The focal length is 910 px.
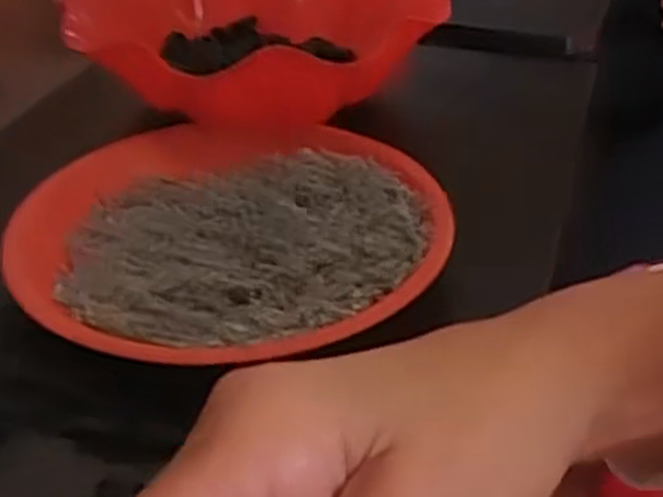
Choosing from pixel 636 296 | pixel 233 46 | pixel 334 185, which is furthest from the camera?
pixel 233 46

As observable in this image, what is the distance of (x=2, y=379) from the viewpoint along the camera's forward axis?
37.0 centimetres

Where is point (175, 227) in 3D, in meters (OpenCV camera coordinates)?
(-0.073, -0.010, 0.429)

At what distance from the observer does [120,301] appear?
1.224 ft

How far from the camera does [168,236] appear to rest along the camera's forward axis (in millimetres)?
424

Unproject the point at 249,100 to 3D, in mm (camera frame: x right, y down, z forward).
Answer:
(-43, -77, 480)

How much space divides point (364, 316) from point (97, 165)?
0.620 ft

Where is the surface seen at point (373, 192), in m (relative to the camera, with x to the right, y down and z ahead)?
(0.020, -0.026, 0.425)

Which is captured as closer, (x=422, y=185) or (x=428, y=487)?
(x=428, y=487)

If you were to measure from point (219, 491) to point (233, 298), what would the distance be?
0.673 feet

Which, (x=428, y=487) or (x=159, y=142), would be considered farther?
(x=159, y=142)

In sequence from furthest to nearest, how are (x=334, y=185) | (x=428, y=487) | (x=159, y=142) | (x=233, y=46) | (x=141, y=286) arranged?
(x=233, y=46) > (x=159, y=142) > (x=334, y=185) > (x=141, y=286) > (x=428, y=487)

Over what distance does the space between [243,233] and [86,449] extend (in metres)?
0.132

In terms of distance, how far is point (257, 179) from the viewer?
0.449m

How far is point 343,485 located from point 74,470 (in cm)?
17.1

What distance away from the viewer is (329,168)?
0.446 meters

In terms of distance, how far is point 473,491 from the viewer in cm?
18.4

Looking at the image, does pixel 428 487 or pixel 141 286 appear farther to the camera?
pixel 141 286

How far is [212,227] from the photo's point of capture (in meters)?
0.431

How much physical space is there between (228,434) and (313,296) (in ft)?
0.617

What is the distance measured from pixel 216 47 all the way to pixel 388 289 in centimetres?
29.5

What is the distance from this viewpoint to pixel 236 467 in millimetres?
187

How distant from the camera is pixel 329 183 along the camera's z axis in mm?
437
